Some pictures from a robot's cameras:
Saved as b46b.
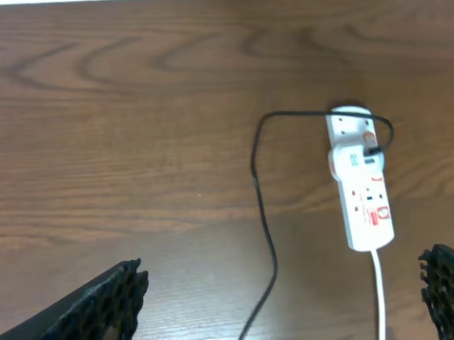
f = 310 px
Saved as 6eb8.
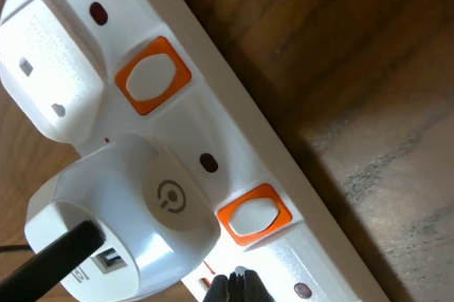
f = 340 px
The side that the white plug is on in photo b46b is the right.
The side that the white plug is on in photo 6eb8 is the left.
